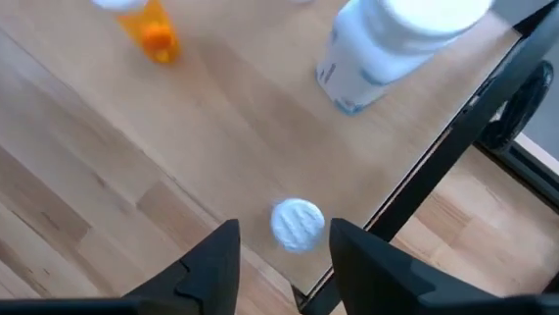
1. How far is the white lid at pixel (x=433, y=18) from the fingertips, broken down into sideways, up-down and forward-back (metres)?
0.045 to the right, then 0.068 up, then 0.017 forward
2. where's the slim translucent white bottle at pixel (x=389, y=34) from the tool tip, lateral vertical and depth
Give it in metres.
0.035 to the right, then 0.064 up, then 0.025 forward
